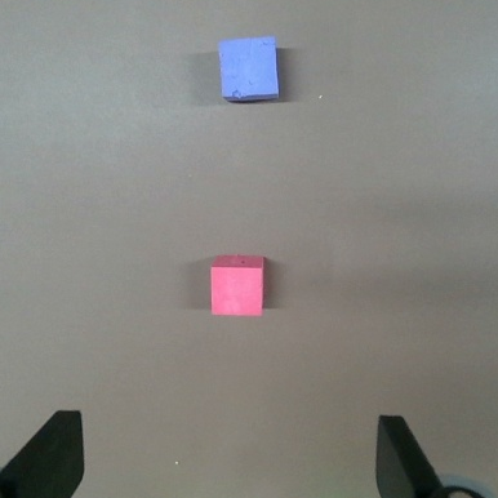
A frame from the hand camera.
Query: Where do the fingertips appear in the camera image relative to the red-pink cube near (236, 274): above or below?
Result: Below
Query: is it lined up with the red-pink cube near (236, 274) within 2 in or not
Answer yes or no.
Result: Yes
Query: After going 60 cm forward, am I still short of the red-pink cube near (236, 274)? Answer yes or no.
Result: No
